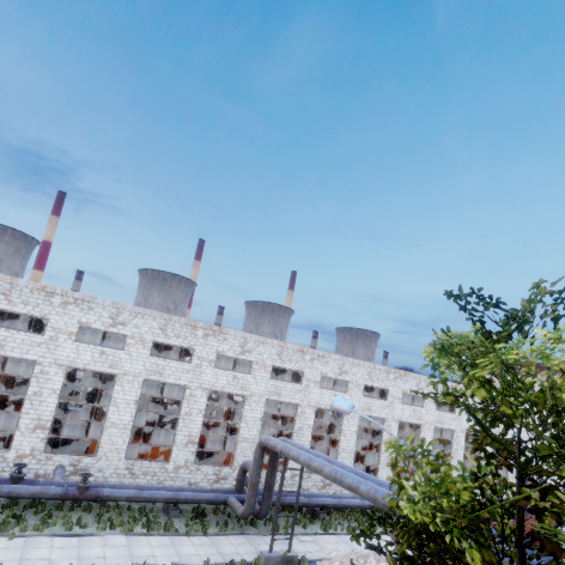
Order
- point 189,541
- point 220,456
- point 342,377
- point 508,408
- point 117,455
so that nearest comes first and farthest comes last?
point 508,408 → point 189,541 → point 117,455 → point 220,456 → point 342,377

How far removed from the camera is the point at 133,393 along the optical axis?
945 inches

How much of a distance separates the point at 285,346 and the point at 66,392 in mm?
25305

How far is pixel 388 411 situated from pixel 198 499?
1909cm

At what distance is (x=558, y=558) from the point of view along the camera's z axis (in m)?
3.91

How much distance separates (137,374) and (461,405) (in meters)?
22.2

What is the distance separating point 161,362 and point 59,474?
328 inches

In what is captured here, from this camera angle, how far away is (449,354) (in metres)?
5.80

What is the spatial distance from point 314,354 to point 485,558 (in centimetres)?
2642

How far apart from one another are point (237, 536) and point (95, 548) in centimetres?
705

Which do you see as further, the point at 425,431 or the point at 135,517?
the point at 425,431

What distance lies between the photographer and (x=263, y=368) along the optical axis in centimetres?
2847

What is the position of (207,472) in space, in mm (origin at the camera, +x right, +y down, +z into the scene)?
(-5156, 13231, 25281)

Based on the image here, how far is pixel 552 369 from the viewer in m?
4.99

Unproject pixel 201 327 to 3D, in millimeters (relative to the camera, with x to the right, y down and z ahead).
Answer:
(-5649, 3340, 26491)

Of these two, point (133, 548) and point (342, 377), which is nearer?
point (133, 548)

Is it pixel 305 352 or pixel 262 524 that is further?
pixel 305 352

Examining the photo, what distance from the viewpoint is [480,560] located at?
3.99 m

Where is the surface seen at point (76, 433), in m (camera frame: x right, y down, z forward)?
(-16.87, 12.57, 30.15)

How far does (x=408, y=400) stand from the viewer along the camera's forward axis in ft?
181

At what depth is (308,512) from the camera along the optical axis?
24.8 metres

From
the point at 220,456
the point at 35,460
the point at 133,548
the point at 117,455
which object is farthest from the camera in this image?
the point at 220,456

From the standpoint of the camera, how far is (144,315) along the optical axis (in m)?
25.1
